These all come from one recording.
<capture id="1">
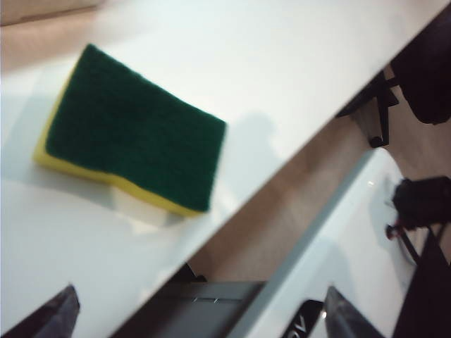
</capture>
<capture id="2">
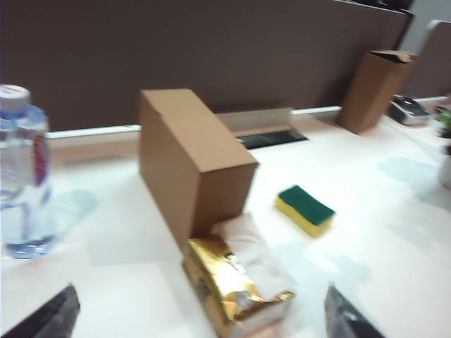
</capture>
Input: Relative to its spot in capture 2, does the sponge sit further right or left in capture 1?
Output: Left.
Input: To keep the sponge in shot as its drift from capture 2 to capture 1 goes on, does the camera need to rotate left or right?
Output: Left.
